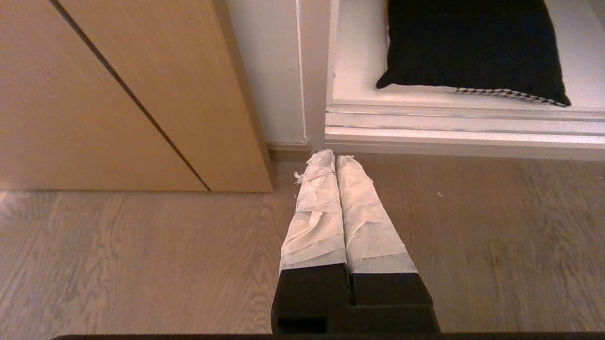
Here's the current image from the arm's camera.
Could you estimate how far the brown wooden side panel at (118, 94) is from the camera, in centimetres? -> 42.0 cm
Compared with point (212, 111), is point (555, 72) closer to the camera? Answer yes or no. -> no
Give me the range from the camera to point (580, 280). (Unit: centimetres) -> 66.0 cm
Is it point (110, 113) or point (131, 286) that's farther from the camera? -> point (131, 286)
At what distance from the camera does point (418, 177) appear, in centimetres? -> 77.4 cm
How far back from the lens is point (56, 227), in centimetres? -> 74.3 cm
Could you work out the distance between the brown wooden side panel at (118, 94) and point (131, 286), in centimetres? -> 46.2 cm
